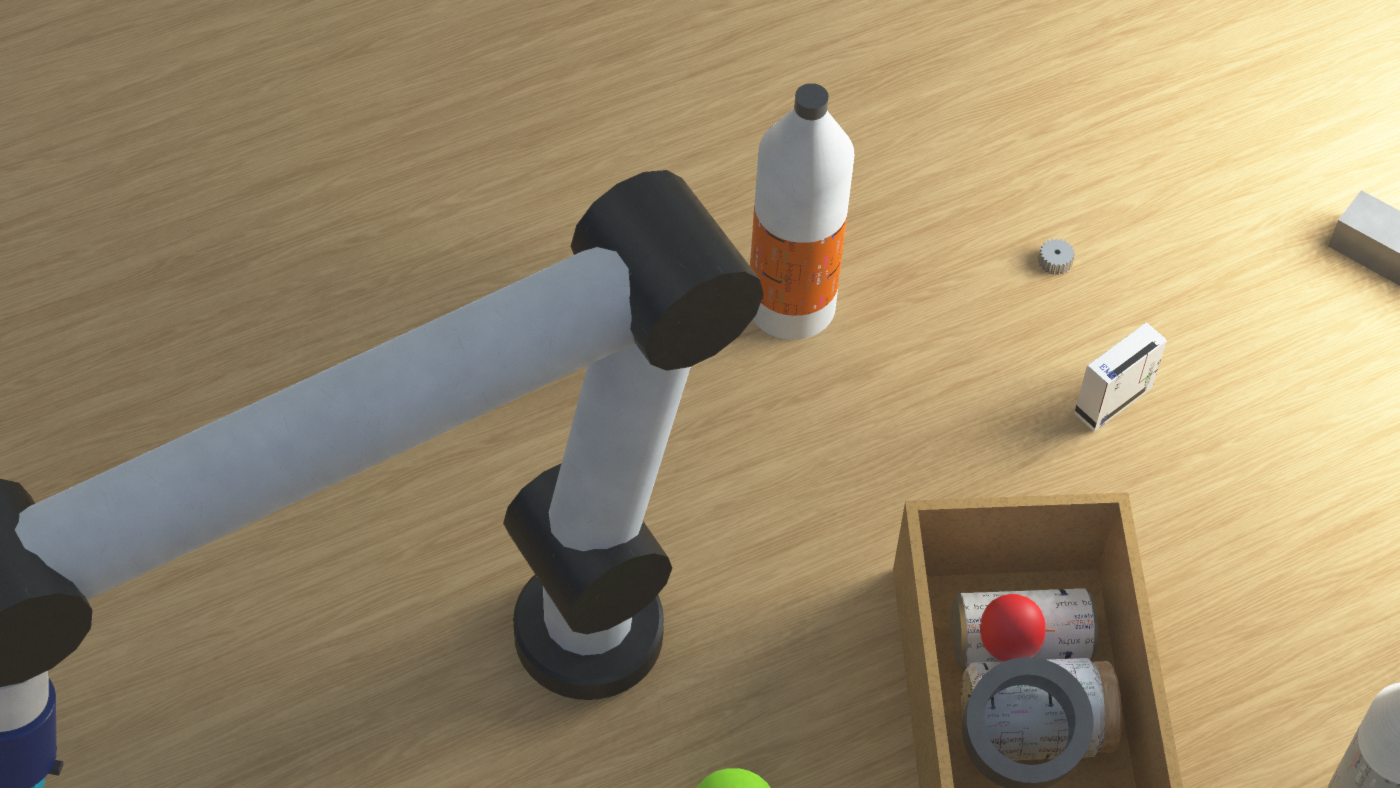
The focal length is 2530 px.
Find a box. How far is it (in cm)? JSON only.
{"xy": [1120, 376], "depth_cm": 237.6}
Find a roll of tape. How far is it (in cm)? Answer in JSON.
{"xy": [1050, 684], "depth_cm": 213.6}
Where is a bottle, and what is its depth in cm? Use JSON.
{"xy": [801, 217], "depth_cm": 232.6}
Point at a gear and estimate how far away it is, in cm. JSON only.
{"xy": [1056, 256], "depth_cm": 253.3}
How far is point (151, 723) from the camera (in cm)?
222.9
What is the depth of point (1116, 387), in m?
2.389
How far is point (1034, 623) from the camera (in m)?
2.175
